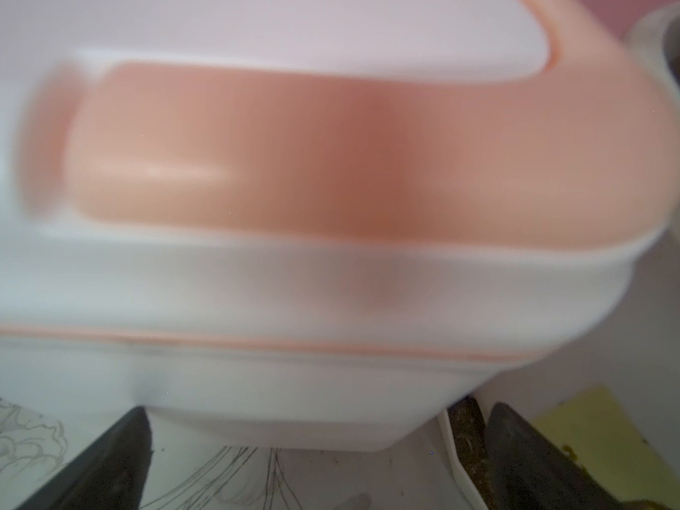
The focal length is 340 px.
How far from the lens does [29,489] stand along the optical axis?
0.447 feet

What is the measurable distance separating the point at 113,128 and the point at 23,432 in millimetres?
179

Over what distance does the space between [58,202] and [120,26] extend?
2.7cm

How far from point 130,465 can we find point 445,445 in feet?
0.439

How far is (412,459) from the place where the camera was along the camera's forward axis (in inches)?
6.37

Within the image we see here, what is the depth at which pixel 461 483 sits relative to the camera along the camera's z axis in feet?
0.513

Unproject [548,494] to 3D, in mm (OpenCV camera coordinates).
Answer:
(44, 47, 78)

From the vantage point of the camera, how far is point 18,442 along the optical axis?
0.144 metres

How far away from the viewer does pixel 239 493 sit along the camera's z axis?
14.6 centimetres

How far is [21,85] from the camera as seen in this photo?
40 millimetres

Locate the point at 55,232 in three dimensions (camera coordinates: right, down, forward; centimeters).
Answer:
(-3.7, -0.3, 4.2)

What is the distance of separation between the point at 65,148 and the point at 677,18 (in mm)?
141

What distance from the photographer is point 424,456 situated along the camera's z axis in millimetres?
163

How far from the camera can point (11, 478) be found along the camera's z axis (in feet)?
0.450

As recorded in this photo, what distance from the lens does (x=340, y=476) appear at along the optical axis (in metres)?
0.154

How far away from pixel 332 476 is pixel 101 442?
0.104m

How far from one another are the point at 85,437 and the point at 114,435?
9.7 centimetres

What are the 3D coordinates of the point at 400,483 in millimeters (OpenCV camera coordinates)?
(26, 93, 156)
